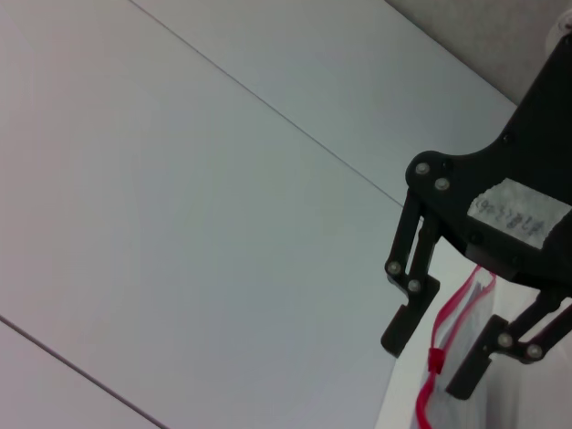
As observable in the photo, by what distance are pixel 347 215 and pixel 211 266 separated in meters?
0.195

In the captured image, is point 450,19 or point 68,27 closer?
point 68,27

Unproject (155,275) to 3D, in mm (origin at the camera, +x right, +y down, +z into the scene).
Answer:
(-118, 55, 504)

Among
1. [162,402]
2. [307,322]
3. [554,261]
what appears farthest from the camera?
[307,322]

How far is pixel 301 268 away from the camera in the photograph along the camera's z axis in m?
0.587

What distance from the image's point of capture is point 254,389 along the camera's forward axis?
495mm

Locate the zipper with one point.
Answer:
(458, 298)

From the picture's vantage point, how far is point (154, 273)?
50.4 cm

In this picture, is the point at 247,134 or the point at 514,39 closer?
the point at 247,134

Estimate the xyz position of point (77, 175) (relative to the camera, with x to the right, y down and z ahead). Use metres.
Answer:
(-0.193, -0.036, 0.516)

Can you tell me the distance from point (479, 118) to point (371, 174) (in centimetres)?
28.7

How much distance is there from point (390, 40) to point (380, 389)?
1.828 feet

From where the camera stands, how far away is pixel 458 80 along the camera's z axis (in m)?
0.917

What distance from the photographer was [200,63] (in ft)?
2.179

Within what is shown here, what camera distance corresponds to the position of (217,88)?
2.159ft

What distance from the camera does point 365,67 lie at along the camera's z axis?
2.679ft

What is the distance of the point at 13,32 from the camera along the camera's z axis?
1.836ft

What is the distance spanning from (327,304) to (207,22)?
38.6 cm
